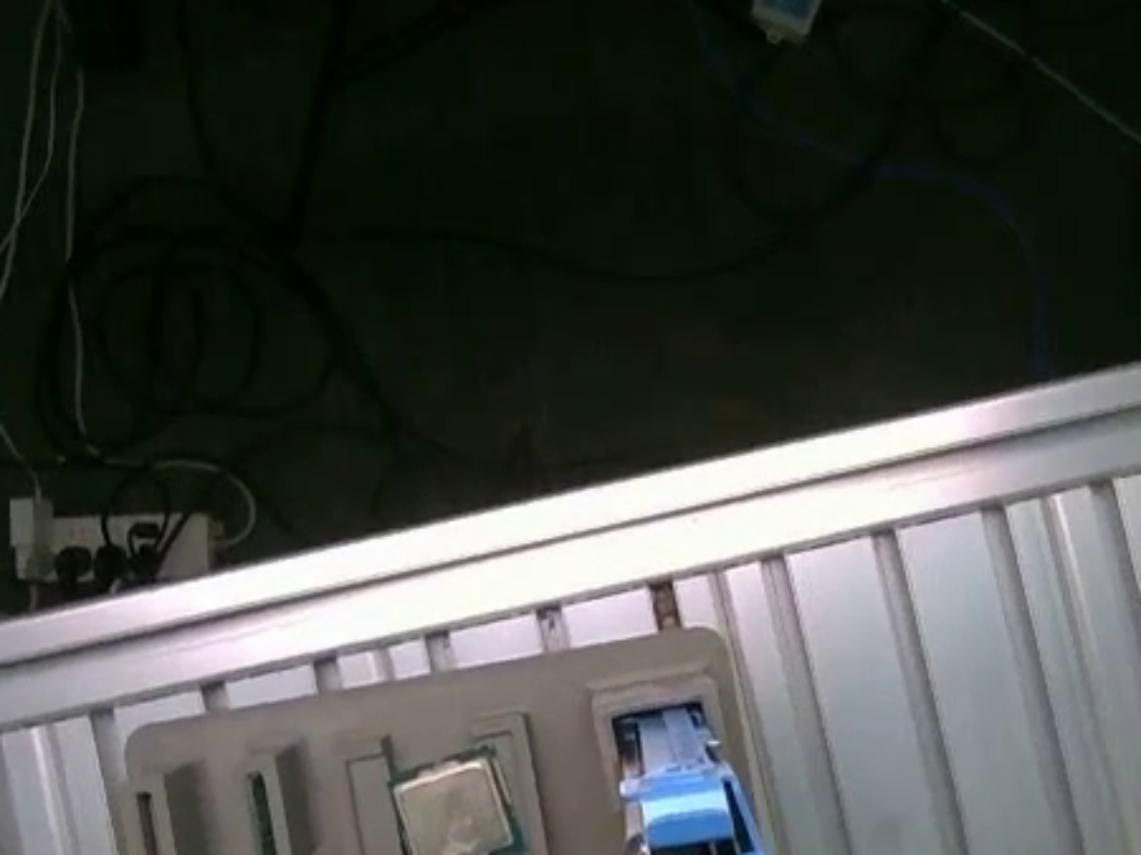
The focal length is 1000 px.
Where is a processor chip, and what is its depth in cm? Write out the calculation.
Position in the image: (456, 810)
Edges: (402, 833), (506, 801)
Size in pixels = √((506 - 402)² + (833 - 801)²) = 109 px
True size ≈ 3.5 cm
Depth = focal length · true size / size in pixels = 1000 · 3.5 / 109 = 32.1 cm
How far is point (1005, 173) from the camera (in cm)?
116.0
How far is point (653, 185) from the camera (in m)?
1.153
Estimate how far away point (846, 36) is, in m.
1.160
